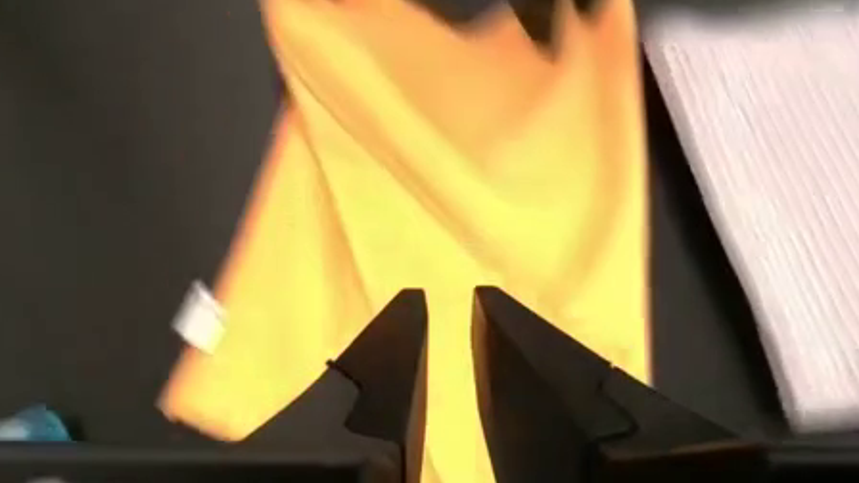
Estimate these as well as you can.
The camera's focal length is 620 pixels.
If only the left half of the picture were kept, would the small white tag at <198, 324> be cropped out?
no
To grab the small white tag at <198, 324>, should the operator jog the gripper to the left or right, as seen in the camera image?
left
